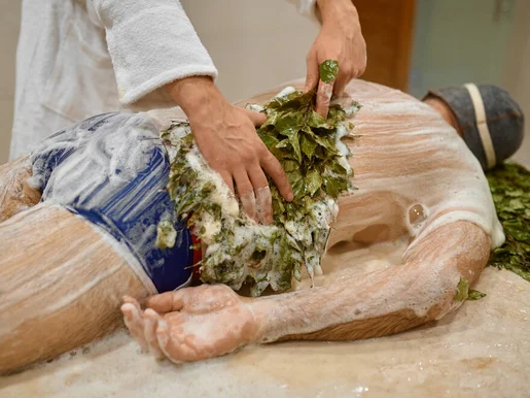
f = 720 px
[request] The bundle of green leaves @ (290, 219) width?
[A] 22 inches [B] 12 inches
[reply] B
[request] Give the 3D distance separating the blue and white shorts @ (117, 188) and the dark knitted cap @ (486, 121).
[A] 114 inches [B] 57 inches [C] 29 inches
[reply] C
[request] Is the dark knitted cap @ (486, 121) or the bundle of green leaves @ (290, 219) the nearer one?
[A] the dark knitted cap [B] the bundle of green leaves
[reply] B
